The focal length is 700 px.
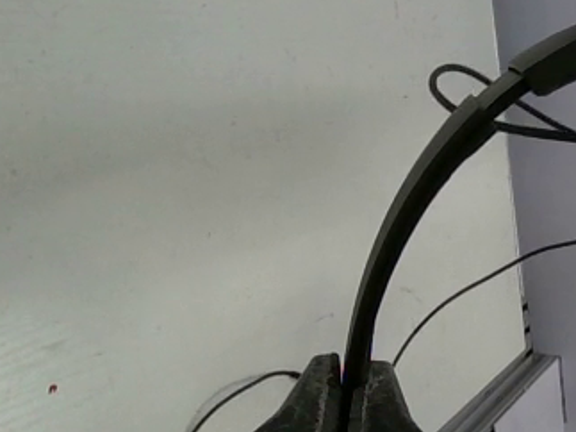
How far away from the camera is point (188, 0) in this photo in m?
0.421

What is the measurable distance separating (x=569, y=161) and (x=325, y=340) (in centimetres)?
42.6

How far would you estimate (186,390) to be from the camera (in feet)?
1.327

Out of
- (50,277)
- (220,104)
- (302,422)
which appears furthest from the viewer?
(220,104)

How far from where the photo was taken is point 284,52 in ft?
1.577

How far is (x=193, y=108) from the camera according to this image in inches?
16.51

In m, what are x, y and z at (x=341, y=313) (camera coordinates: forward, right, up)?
(0.516, 0.040, -0.072)

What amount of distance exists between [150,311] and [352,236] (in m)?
0.189

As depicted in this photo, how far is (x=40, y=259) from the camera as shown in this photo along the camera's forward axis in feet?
1.132

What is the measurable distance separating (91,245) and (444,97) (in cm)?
38.2

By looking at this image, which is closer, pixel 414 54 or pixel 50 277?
pixel 50 277

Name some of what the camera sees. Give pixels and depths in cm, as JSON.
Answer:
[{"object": "thin headband", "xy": [439, 181], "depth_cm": 11.6}]

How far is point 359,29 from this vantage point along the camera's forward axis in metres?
0.544

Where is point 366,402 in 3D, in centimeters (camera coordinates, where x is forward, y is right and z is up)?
(11.1, 1.3, -3.0)

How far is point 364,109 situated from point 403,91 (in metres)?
0.060

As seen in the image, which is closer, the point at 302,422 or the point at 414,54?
the point at 302,422

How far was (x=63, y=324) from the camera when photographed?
1.152ft

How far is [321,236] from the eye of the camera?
503 mm
